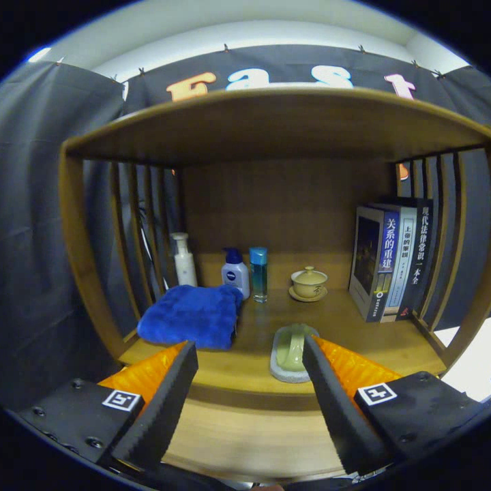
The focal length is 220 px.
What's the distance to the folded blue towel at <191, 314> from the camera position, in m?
0.371
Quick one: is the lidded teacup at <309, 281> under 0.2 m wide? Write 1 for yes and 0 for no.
1
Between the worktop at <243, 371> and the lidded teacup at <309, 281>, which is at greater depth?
lidded teacup
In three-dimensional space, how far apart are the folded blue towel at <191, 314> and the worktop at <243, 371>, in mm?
145
